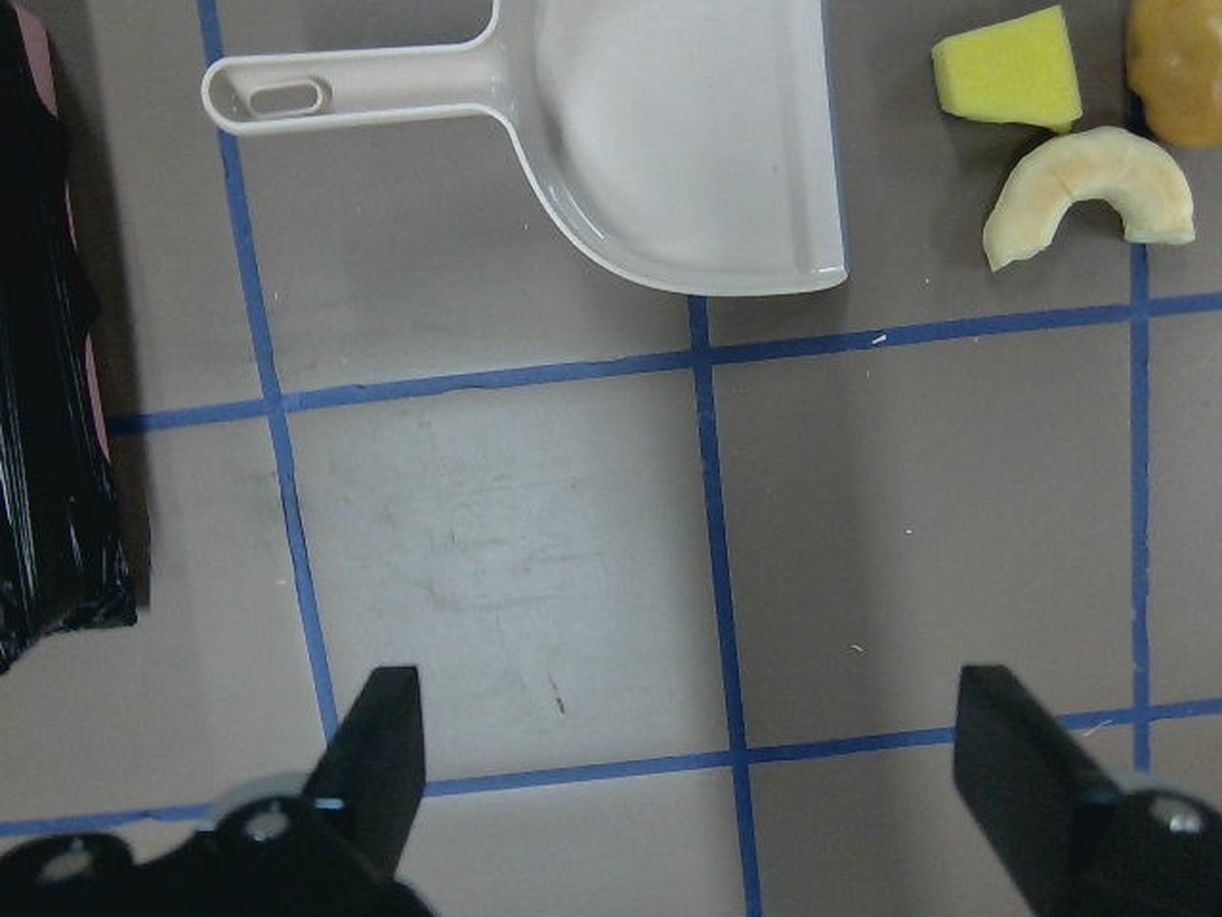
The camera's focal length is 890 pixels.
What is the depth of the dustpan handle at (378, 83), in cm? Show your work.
True size ~ 12.8 cm
Endpoints: (202, 103), (504, 69)
Size in the image = sqrt((504 - 202)**2 + (103 - 69)**2) = 304 px
Distance from the camera = focal length * true size / size in the image = 890 * 12.8 / 304 = 37.5 cm
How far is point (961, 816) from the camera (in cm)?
53.4
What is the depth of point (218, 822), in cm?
9.7
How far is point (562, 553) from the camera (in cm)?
50.6
